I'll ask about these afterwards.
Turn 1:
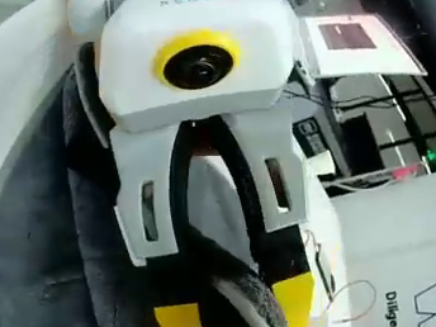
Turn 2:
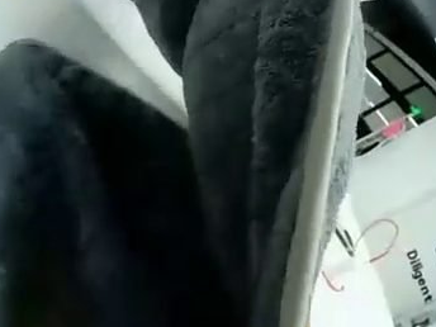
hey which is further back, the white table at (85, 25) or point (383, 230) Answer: point (383, 230)
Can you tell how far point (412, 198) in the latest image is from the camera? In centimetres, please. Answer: 202.3
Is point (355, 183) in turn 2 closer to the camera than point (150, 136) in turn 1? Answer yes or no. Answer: No.
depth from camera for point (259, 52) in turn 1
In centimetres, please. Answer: 8.5
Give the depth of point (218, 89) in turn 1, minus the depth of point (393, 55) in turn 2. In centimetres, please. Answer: -334.3
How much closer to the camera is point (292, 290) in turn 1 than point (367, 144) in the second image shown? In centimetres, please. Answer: 237.7
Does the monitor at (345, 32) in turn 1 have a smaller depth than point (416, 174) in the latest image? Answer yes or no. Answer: Yes.
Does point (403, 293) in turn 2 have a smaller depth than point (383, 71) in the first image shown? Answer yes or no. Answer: No.
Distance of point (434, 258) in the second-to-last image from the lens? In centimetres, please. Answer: 181.3
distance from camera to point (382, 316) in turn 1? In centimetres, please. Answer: 184.9
